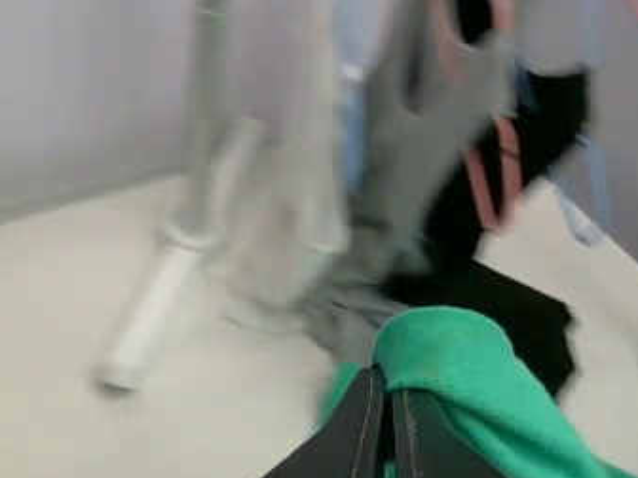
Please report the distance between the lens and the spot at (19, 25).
~64.7 cm

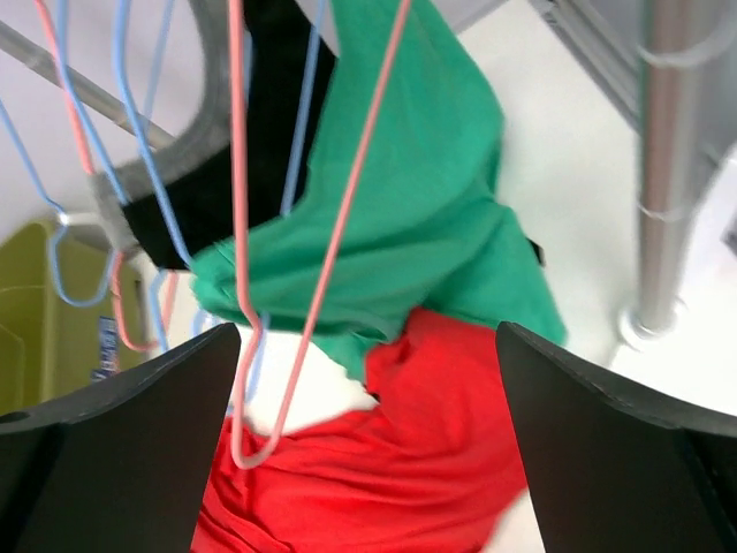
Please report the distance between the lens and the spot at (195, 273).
~22.5 cm

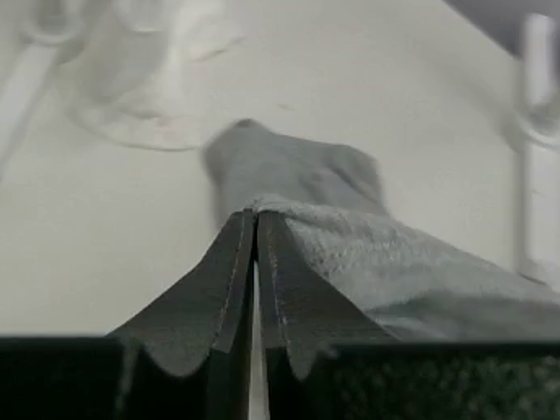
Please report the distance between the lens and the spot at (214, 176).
~57.9 cm

